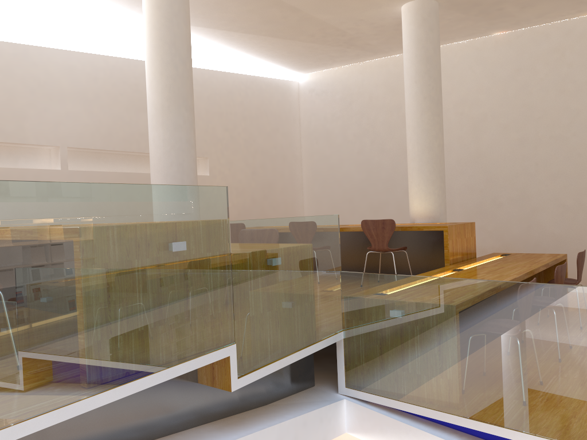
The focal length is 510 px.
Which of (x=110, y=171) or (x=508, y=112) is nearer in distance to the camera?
(x=110, y=171)

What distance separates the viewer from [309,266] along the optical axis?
120 inches

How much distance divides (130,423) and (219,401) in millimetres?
581

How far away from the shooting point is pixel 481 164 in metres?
7.15

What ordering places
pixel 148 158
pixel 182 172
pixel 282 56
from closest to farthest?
1. pixel 182 172
2. pixel 148 158
3. pixel 282 56

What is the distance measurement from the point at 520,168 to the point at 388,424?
4887 millimetres

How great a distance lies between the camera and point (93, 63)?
5.99m

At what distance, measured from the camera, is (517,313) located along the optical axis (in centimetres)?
259

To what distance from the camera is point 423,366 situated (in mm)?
2964

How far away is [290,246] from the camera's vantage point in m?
2.89

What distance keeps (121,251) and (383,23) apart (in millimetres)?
5625

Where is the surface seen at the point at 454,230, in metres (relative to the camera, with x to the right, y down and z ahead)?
(1.58, 0.10, 5.00)

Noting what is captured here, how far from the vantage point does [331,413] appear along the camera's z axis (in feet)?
10.4

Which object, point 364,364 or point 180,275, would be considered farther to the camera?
point 364,364

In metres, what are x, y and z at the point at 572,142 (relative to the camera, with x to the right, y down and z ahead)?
(3.54, -0.98, 6.43)

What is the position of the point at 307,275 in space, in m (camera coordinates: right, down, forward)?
(0.08, 0.33, 3.03)

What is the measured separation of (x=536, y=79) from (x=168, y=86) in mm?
4841

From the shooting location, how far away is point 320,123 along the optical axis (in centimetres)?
883

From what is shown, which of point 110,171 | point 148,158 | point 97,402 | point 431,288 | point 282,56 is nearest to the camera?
point 97,402

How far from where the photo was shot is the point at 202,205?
2316 millimetres

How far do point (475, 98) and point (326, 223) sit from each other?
491cm

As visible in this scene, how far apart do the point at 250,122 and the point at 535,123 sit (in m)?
4.12

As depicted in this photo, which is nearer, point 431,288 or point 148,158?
point 431,288
